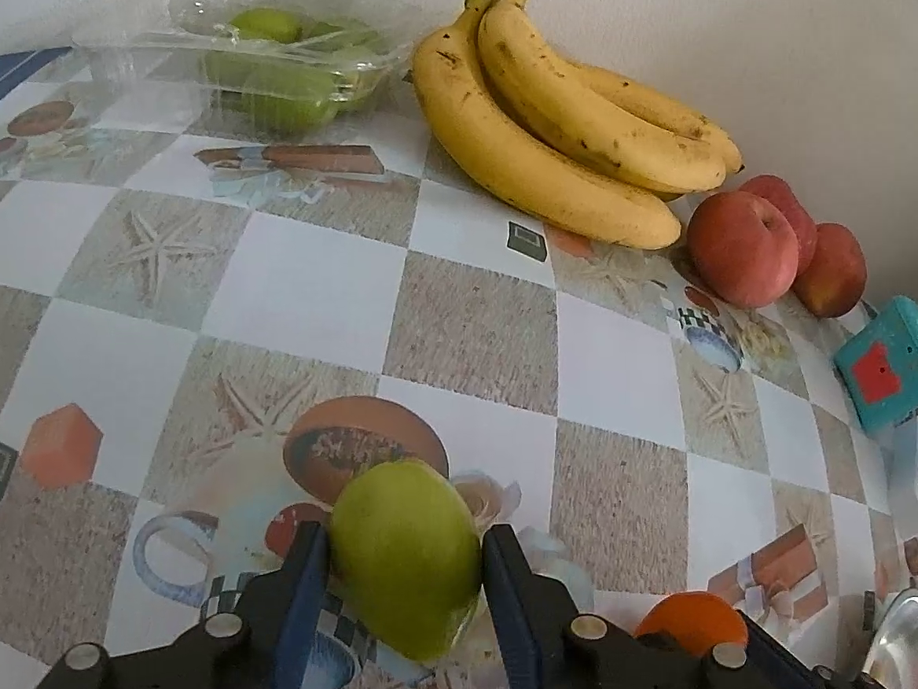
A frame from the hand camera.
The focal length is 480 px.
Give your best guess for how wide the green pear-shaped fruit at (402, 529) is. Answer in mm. 35
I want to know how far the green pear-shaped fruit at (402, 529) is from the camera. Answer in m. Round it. 0.11
